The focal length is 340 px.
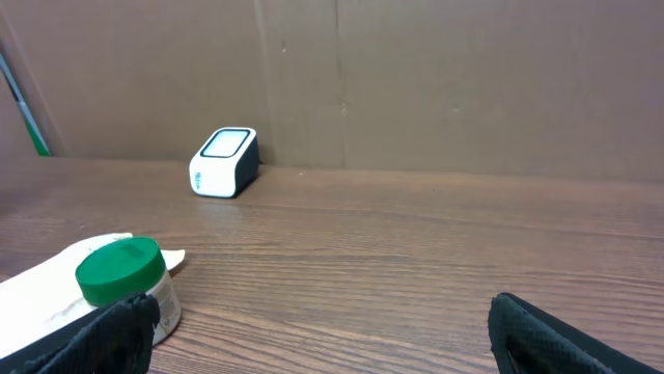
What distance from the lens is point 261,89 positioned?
2.089ft

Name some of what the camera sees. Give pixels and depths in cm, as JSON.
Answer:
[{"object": "white scanner", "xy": [224, 162], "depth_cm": 55.6}, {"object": "white pouch", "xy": [40, 296], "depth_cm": 33.0}, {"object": "green-lidded jar", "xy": [122, 275], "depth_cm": 27.2}, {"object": "wooden table", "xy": [416, 249], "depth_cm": 41.2}]

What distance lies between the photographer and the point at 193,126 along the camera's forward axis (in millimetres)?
717

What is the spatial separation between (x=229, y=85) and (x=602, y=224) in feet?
2.09

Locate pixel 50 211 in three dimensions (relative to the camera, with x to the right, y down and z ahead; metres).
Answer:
(-0.482, 0.045, 0.576)

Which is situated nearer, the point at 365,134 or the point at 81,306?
the point at 81,306

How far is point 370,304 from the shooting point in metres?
0.34

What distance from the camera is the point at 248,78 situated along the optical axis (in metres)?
0.63

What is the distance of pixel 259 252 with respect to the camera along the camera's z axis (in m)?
0.43

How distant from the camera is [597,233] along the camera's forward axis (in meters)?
0.42

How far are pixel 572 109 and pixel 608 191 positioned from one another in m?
0.14

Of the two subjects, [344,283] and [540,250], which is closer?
[344,283]

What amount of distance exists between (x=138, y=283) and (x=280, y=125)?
0.43m

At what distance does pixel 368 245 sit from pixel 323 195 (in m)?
0.16

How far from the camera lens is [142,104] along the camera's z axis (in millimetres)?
733

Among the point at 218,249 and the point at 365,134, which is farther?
the point at 365,134

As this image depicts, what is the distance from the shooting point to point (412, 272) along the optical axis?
375 mm

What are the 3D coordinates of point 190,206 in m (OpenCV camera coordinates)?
(-0.229, 0.034, 0.556)
